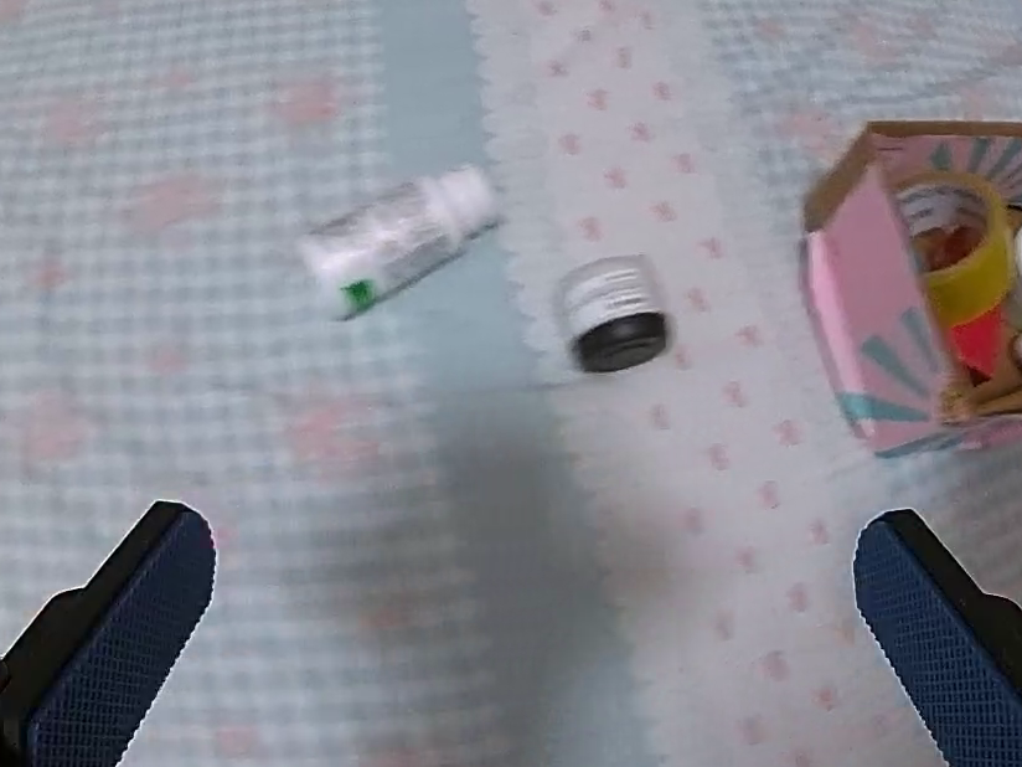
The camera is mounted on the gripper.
**Question:** Would a person facing the camera see the small dark jar located at (614, 317) to the left of the white bottle located at (399, 257)?
**Answer:** yes

**Question:** If I stand where the camera is, which way do I move my hand to go from the small dark jar located at (614, 317) to the white bottle located at (399, 257), right or left?
**Answer:** left

